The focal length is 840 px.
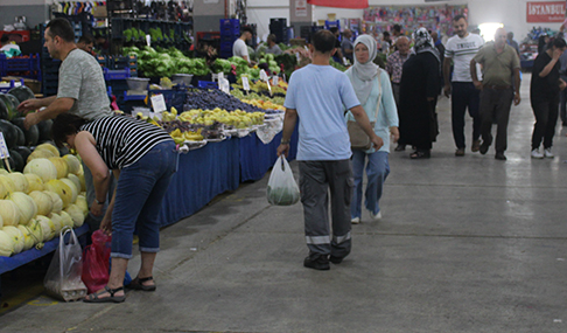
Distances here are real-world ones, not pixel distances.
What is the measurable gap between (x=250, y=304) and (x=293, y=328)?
1.66 feet

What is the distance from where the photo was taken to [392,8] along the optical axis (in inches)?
1512

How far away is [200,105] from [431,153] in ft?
11.7

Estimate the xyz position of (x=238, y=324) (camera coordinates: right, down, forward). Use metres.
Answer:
(-0.23, 0.82, 4.45)

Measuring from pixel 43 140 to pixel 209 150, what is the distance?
6.71ft

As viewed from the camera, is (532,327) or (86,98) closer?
(532,327)

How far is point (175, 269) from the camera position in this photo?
5.63m

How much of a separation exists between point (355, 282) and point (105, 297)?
1515 millimetres

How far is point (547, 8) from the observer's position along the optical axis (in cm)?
3531

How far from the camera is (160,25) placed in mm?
15479

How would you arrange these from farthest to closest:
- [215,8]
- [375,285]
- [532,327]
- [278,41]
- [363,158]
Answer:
[278,41], [215,8], [363,158], [375,285], [532,327]

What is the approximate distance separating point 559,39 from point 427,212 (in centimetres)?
379

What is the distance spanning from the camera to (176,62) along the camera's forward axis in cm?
1161

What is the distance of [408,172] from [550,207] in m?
2.36

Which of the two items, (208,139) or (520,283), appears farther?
(208,139)

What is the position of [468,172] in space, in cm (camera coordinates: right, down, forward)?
(214, 7, 980)

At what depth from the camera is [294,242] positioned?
6.43 metres

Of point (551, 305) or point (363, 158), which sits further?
point (363, 158)

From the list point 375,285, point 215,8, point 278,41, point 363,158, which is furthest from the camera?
point 278,41

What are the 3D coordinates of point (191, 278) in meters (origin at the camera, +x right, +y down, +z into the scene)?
(-0.58, 0.71, 5.38)

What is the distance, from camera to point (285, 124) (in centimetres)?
559

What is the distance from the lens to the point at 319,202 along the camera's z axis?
5.55 metres

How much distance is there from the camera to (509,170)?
999 cm
